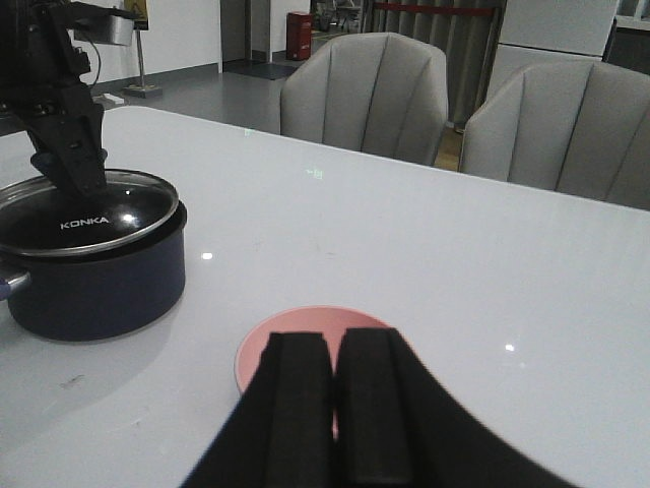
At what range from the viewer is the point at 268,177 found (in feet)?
2.739

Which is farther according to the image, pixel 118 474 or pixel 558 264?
pixel 558 264

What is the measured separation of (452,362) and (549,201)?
471mm

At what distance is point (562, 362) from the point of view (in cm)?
47.3

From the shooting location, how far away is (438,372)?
447mm

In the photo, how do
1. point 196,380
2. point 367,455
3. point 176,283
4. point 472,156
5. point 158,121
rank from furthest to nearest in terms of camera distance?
1. point 472,156
2. point 158,121
3. point 176,283
4. point 196,380
5. point 367,455

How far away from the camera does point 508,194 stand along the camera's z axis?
0.837 m

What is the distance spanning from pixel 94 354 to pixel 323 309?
20.2 cm

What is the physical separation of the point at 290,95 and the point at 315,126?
0.379 ft

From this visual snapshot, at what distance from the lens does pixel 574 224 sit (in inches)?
29.56

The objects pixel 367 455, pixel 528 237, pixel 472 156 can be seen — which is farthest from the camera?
pixel 472 156

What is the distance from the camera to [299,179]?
0.835m

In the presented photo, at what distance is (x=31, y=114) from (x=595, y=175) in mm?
1201

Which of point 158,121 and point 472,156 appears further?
point 472,156

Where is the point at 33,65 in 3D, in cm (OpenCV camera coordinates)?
(-20.2, -11.6, 35.2)

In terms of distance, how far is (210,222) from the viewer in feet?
2.214

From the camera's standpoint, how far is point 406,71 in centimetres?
137.4

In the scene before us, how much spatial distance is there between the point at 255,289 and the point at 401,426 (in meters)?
0.469

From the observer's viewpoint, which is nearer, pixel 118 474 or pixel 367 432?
pixel 367 432

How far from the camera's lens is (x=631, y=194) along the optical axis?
113.8 cm

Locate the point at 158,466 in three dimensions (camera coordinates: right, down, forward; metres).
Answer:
(-0.112, 0.160, 0.345)

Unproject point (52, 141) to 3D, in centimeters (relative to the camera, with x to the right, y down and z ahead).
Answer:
(-20.9, -7.0, 39.0)

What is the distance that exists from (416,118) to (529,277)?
80.6 cm
